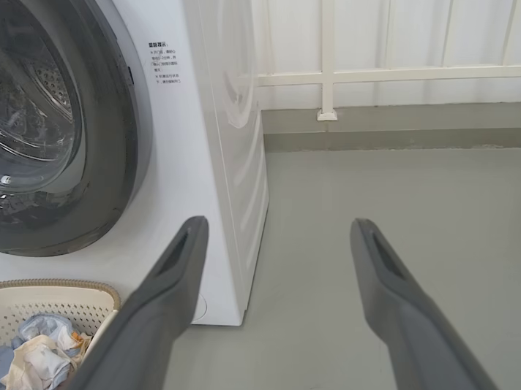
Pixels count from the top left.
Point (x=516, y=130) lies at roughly 1.09 m from the camera.
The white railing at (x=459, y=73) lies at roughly 1.11 m from the camera.
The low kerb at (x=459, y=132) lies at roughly 1.13 m from the camera.
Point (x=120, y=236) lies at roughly 0.54 m from the camera.
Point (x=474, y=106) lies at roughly 1.25 m from the camera.
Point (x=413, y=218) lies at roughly 0.87 m from the camera.
